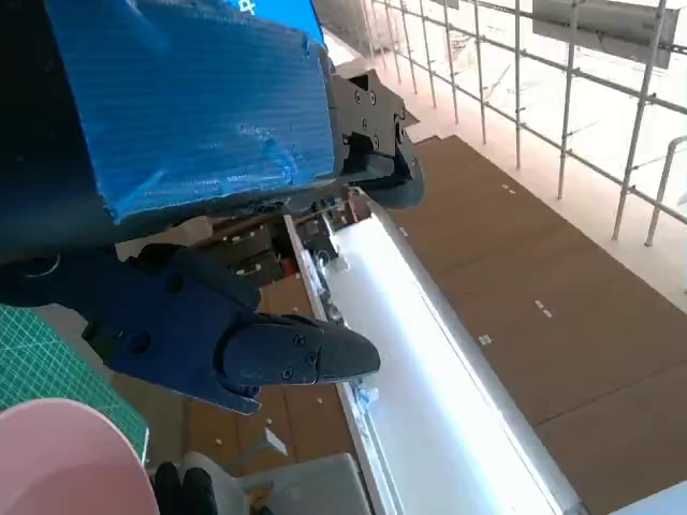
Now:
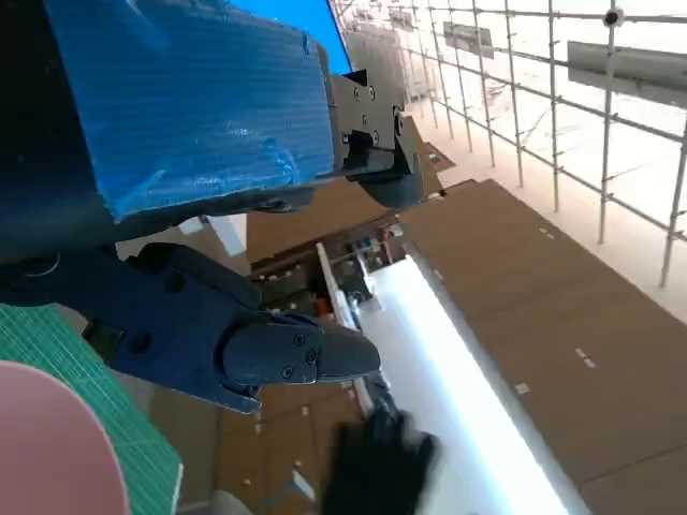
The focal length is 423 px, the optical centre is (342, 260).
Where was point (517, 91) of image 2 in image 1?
[482, 44]
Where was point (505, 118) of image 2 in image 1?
[469, 73]
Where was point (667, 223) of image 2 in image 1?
[621, 178]
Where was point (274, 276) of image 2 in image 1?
[238, 237]
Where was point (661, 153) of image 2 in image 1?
[619, 109]
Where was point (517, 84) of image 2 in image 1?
[482, 36]
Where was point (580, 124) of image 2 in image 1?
[542, 80]
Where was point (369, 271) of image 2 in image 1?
[334, 230]
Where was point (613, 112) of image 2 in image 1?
[575, 66]
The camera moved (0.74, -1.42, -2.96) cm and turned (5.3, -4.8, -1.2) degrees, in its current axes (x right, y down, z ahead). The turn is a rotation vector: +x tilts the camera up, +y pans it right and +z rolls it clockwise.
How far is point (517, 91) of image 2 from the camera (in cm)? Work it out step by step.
In image 1: (482, 44)
Lens distortion: small
With the camera's turn undone = (482, 44) rotated by (-5.3, 4.8, 1.2) degrees = (520, 89)
Disparity in x = 520 − 517 = 3 px, too small to triangulate
Estimated depth ≈ 358.5 cm
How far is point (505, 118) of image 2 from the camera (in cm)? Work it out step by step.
In image 1: (469, 73)
Lens distortion: small
With the camera's turn undone = (469, 73) rotated by (-5.3, 4.8, 1.2) degrees = (507, 116)
Disparity in x = 507 − 505 = 2 px, too small to triangulate
Estimated depth ≈ 389.9 cm
